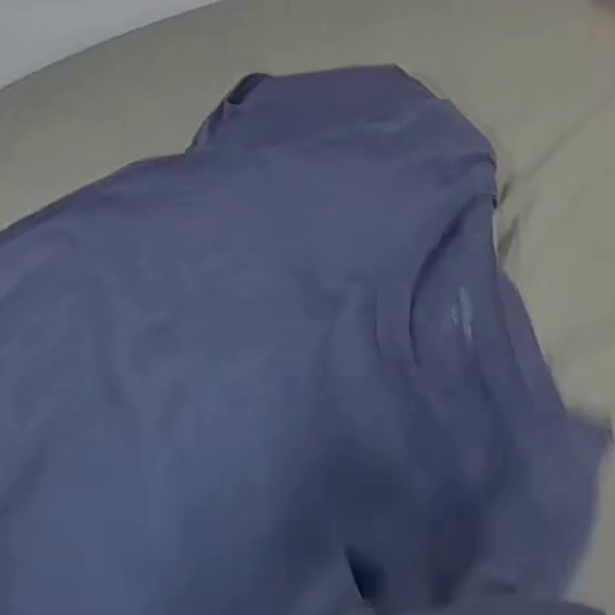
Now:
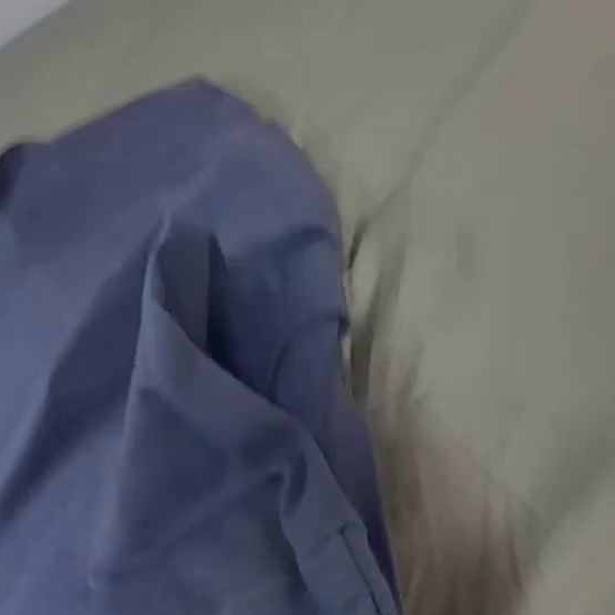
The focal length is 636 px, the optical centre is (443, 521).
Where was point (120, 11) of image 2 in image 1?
[303, 10]
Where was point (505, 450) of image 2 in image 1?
[584, 302]
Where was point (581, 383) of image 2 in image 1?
out of view
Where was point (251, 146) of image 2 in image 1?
[433, 124]
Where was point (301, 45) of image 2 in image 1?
[466, 72]
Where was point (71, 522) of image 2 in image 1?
[282, 299]
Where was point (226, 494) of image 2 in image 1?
[408, 295]
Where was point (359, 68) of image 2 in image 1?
[508, 96]
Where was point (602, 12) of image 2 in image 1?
out of view
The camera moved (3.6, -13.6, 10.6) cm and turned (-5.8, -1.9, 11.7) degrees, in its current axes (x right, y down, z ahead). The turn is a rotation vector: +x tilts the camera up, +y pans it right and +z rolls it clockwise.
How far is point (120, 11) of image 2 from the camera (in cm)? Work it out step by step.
Match in image 1: (303, 10)
Lens distortion: too large to triangulate
Estimated depth ~ 44.3 cm
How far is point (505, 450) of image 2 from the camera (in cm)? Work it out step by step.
Match in image 1: (584, 302)
Lens distortion: too large to triangulate
Estimated depth ~ 19.0 cm
